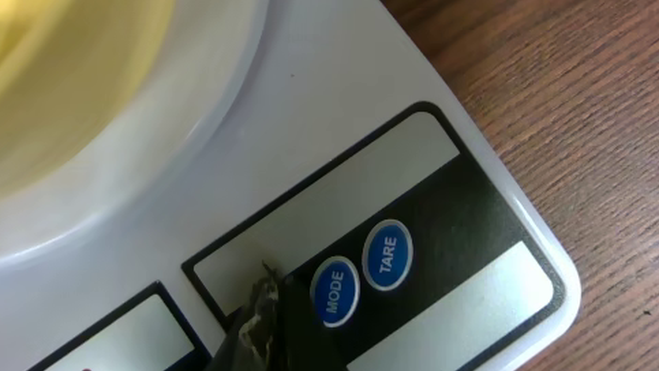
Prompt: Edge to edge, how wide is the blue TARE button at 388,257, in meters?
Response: 0.011 m

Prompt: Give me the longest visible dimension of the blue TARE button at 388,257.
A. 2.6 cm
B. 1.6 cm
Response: B

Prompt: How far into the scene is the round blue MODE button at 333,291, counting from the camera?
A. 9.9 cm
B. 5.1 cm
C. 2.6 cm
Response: A

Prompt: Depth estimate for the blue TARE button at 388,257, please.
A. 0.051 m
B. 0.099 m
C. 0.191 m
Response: B

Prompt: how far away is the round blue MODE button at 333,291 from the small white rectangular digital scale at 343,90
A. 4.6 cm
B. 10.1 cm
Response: A

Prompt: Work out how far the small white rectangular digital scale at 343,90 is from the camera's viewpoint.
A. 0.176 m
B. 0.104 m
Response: B

